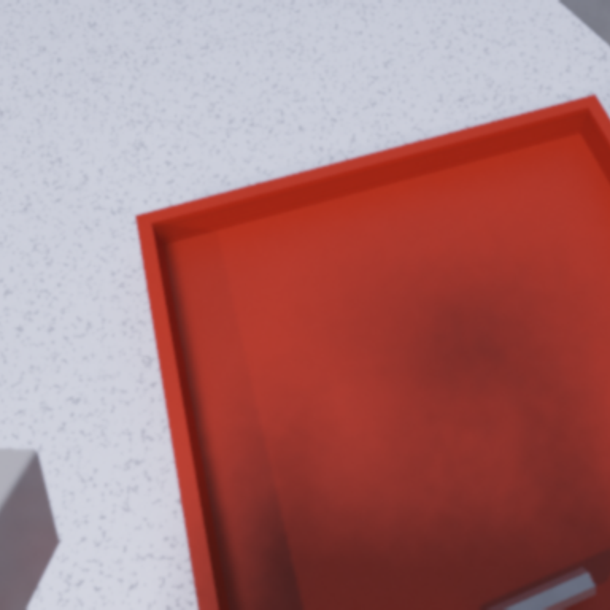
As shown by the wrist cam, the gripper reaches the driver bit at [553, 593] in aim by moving down.
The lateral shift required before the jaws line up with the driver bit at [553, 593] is 2 in to the right.
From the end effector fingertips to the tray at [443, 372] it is 6 in.
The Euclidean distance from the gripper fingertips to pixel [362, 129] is 9 in.
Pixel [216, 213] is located 7 in from the end effector's fingertips.
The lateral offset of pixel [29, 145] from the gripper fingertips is 6 in to the left.
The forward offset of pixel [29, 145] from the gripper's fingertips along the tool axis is 9 in.
